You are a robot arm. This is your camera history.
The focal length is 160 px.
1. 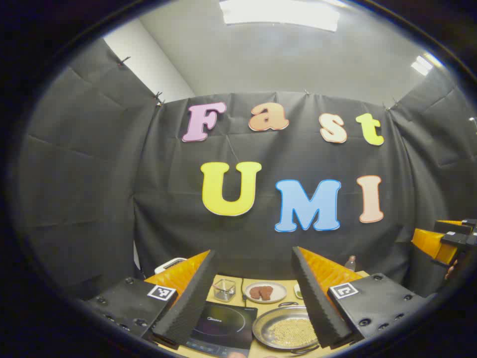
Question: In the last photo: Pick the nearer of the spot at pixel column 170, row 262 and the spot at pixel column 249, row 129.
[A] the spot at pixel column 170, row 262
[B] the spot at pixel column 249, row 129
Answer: A

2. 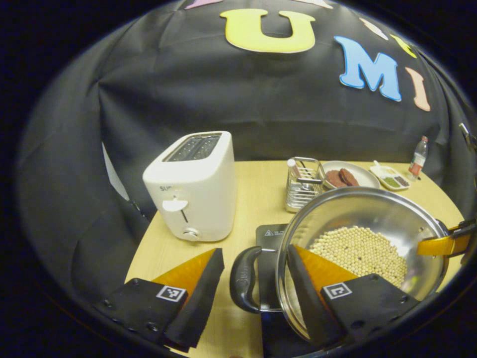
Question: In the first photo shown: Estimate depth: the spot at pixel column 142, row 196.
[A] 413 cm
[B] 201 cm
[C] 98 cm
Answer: C

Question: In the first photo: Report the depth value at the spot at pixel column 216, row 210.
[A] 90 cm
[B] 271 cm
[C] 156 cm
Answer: A

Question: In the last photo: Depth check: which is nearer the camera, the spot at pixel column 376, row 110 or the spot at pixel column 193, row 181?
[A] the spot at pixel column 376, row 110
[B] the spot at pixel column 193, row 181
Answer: B

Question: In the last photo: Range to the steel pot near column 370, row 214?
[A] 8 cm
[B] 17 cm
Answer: B

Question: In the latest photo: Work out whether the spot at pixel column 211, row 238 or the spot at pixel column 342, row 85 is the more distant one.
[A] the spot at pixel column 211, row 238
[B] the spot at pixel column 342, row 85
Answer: B

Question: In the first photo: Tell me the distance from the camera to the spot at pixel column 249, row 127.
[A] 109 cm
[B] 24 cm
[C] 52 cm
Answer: A

